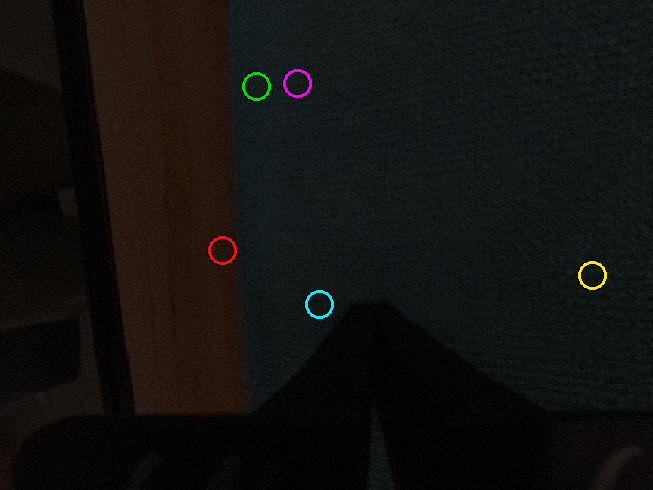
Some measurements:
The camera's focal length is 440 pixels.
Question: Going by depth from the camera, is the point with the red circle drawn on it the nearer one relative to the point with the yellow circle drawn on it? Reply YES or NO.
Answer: NO

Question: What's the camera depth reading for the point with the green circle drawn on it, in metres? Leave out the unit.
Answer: 0.118

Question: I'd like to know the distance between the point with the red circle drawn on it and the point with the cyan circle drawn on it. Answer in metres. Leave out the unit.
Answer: 0.035

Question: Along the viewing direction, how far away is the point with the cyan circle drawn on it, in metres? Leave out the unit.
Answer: 0.114

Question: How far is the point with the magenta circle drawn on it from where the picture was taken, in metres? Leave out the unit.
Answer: 0.111

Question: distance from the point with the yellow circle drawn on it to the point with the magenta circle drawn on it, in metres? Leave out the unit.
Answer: 0.080

